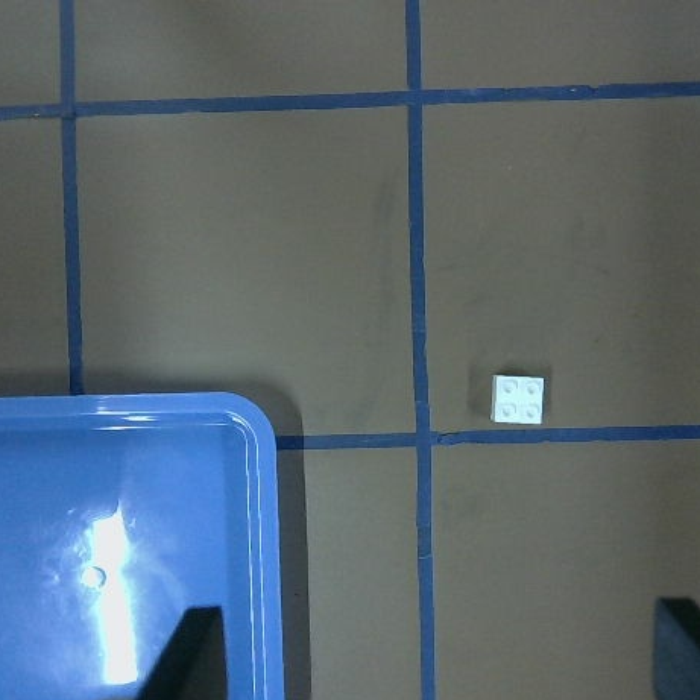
(1) Which horizontal and vertical shift centers the end effector on the white block (centimetres)?
Solution: right 8.0 centimeters, then up 0.1 centimeters
